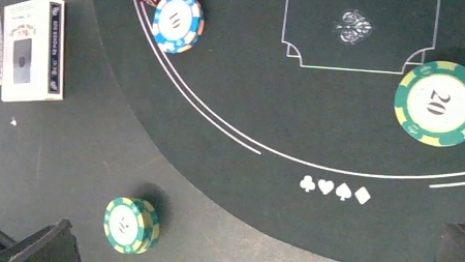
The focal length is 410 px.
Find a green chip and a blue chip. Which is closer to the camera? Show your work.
Green chip: at (440, 103), depth ≈ 18.9 cm
Blue chip: at (179, 16), depth ≈ 27.9 cm
Comparison: 18.9 < 27.9
Answer: green chip
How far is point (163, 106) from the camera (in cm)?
29.7
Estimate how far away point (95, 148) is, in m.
0.335
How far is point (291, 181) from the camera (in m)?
0.245
